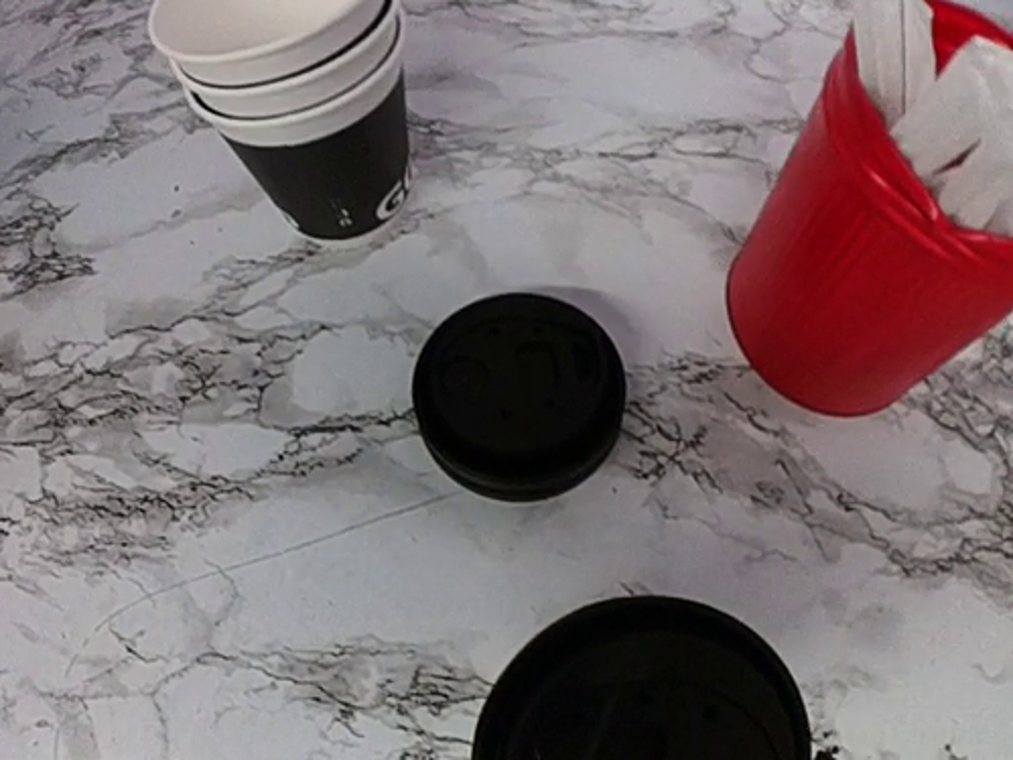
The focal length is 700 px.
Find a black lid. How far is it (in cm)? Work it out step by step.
Position in the image: (518, 376)
Edges: (415, 397), (624, 397)
Span in pixels = 624 - 415 = 209 px
Physical span: about 8.5 cm
Depth = focal length * physical span / span in pixels = 700 * 8.5 / 209 = 28.5 cm
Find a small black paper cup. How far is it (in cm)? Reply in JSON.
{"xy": [329, 163], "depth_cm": 25.2}
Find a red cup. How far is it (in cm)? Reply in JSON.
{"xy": [857, 285], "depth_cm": 20.4}
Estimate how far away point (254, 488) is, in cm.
29.9
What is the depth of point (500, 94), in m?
0.348
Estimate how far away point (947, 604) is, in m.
0.268
